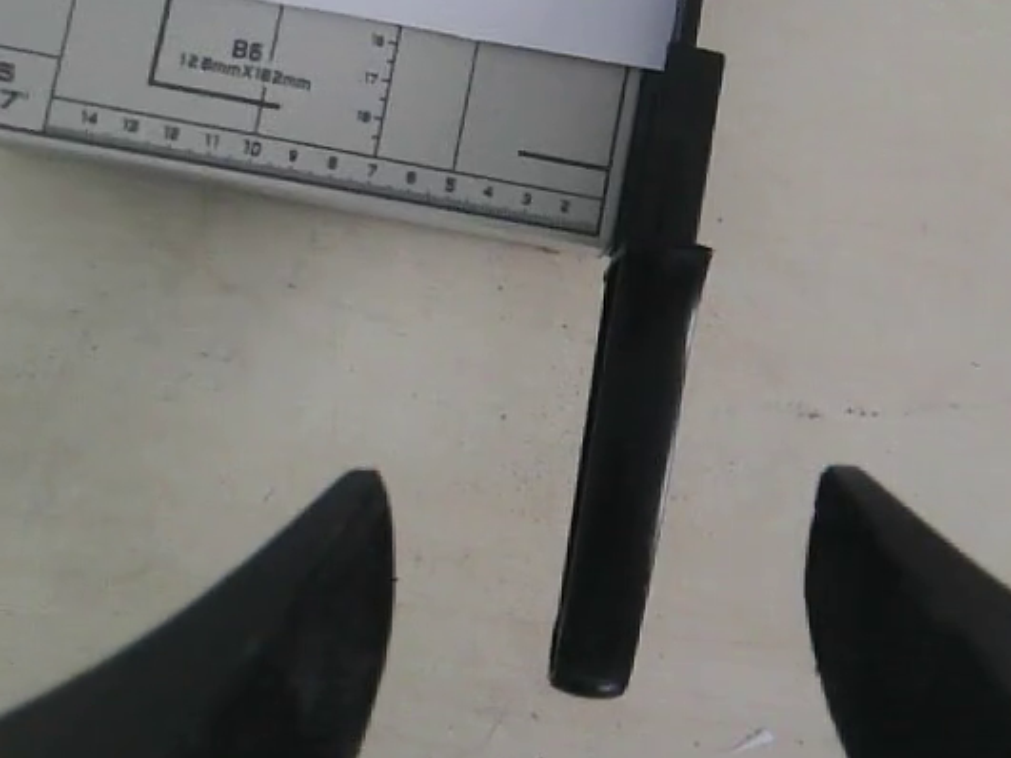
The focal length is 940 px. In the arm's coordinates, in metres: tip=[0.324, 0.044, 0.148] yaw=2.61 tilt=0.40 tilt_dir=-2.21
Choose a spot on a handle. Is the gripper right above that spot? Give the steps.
Handle: pixel (629, 438)
Where the gripper would land: (569, 413)
Error right in the picture ≈ 0.010 m
Error up in the picture ≈ 0.002 m
Picture right, in the arm's axes = (cos(yaw), sin(yaw)) = (cos(2.61), sin(2.61)) = (-0.862, 0.507)
Picture up, in the arm's axes = (-sin(yaw), cos(yaw)) = (-0.507, -0.862)
Move = error right × picture right + error up × picture up = 0.010 × (-0.862, 0.507) + 0.002 × (-0.507, -0.862) = (-0.010, 0.003) m
Goal = tip + move = (0.324, 0.044) + (-0.010, 0.003) = (0.314, 0.047) m
Distance to move = √((-0.010)² + 0.003²) = 0.010 m
Lined up (within 0.02 m)? 0.010 < 0.02, so yes
